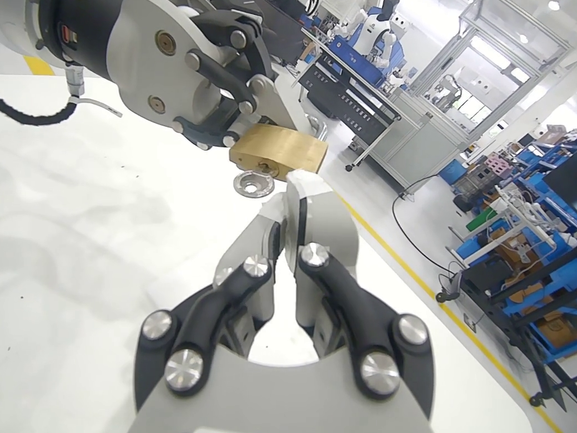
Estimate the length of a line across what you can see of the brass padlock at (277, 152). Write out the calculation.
True span ≈ 3.4 cm
Opposite edges: (271, 176), (284, 127)
Span in pixels = sqrt((284 - 271)^2 + (176 - 127)^2) = 51 px
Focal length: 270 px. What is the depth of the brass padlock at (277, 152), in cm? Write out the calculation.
Depth = focal length * true span / span in pixels = 270 * 3.4 / 51 = 18.0 cm
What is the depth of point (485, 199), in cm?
446.8
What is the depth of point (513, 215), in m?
2.73
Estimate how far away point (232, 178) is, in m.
0.47
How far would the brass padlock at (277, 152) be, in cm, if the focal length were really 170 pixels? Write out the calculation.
Depth = focal length * true span / span in pixels = 170 * 3.4 / 51 = 11.3 cm
